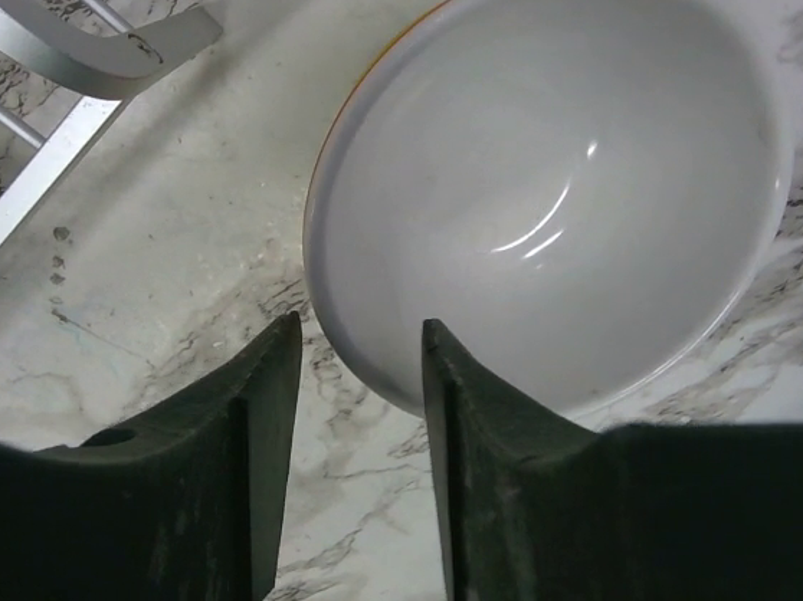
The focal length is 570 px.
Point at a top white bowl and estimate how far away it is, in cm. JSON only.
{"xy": [553, 176], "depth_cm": 16.6}
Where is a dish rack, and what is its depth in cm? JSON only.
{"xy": [114, 68], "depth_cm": 10.0}
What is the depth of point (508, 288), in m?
0.167
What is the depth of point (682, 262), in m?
0.150
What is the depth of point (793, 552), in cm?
2.9
